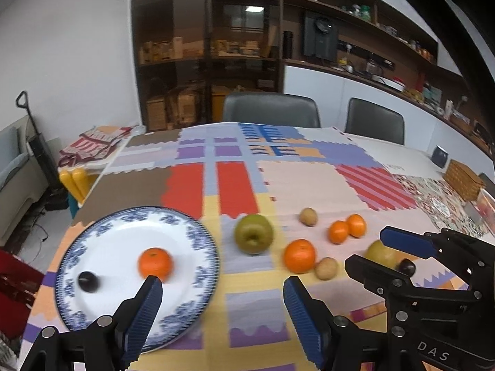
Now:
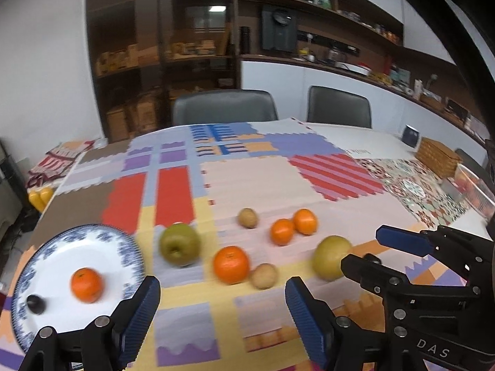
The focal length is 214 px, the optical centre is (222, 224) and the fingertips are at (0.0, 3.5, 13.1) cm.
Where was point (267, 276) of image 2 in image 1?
[329, 269]
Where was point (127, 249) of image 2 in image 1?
[196, 233]
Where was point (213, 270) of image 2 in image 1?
[282, 260]
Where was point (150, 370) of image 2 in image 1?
[222, 351]
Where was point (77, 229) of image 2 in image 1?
[136, 209]
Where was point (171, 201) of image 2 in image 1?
[233, 193]
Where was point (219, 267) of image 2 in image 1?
[290, 257]
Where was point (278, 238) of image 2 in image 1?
[336, 237]
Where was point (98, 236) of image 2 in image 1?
[162, 218]
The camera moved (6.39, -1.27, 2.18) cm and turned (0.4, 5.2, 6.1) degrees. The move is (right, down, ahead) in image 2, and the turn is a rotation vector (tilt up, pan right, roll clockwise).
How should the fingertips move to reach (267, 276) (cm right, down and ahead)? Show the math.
Same point in image 1: (329, 269)
Lens distortion: too large to triangulate
Depth ≈ 20.9 cm
Right of the camera ≈ 4.5 cm
Down from the camera ≈ 5.3 cm
Offset = (right, down, depth) - fingertips = (4.5, 5.3, 20.9) - (0.0, 3.5, 13.1) = (4.5, 1.8, 7.8) cm
Would the fingertips close on that exact spot? no
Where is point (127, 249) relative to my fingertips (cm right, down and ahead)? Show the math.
Same point in image 1: (196, 233)
Lens distortion: too large to triangulate
Depth ≈ 24.9 cm
Right of the camera ≈ -12.0 cm
Down from the camera ≈ 3.1 cm
Offset = (right, down, depth) - fingertips = (-12.0, 3.1, 24.9) - (0.0, 3.5, 13.1) = (-12.0, -0.4, 11.8) cm
Would the fingertips close on that exact spot? no
